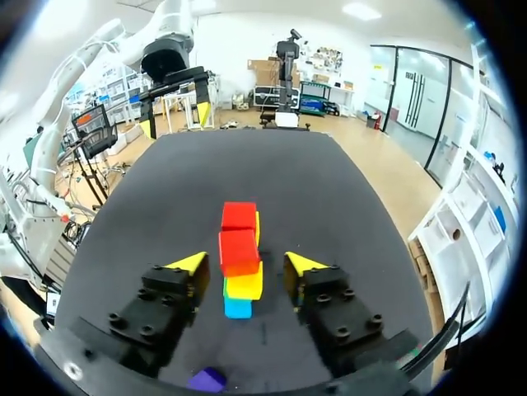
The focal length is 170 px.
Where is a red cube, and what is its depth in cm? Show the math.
Location: (239, 251)
Opposite edges: (220, 254), (257, 251)
Size in pixels = √((257 - 220)² + (254 - 251)²) = 37 px
Actual size ≈ 2.9 cm
Distance from the camera = focal length × actual size / size in pixels = 170 × 2.9 / 37 = 13.3 cm
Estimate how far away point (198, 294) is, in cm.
8.4
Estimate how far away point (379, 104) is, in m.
3.173
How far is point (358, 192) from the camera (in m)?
0.359
